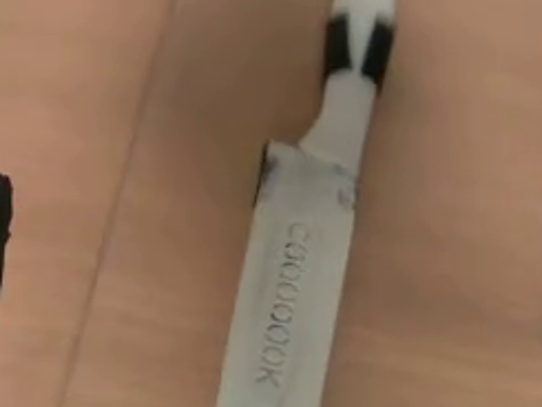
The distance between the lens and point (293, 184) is 329 millimeters.
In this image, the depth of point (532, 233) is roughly 341 millimeters.
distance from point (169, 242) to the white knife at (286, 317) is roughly 68 millimeters
